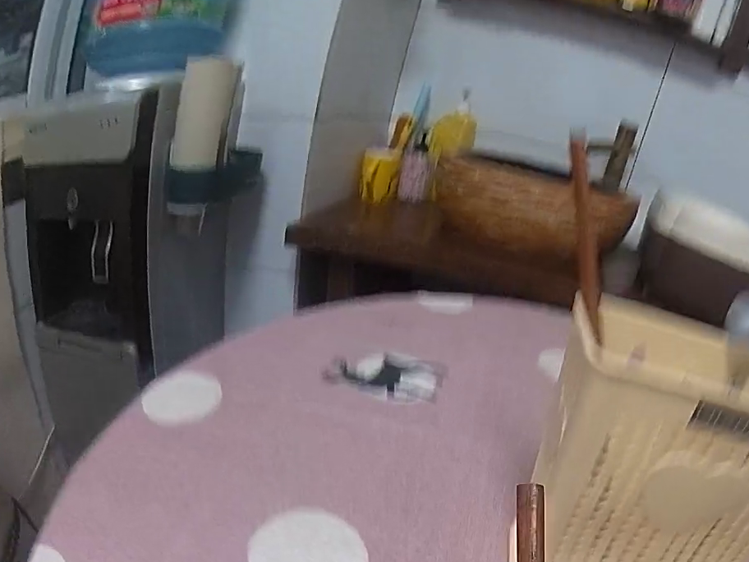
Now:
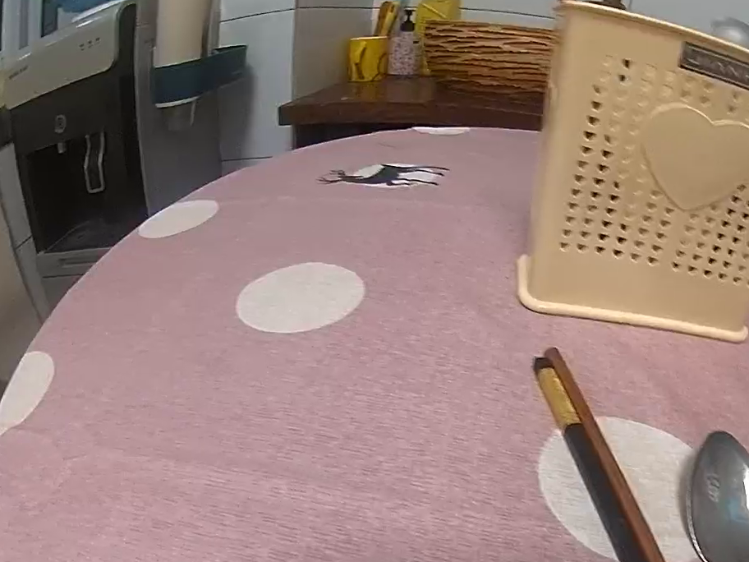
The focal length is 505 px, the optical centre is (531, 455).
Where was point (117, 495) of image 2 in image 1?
out of view
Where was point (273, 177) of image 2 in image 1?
[276, 354]
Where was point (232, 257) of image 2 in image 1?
[238, 482]
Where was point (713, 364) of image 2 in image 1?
out of view
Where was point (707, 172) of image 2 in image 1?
[695, 508]
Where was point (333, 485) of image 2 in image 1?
out of view
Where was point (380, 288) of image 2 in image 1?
out of view
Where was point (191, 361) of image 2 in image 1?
out of view
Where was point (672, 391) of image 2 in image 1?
out of view
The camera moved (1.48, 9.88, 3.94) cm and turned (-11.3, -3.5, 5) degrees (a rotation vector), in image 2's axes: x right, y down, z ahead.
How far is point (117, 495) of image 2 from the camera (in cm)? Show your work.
Same point in image 1: out of view, so can't triangulate
Depth by eye: about 14.1 cm
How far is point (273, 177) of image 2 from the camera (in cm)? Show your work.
Same point in image 1: (276, 354)
Lens distortion: too large to triangulate
Depth by eye: about 35.3 cm
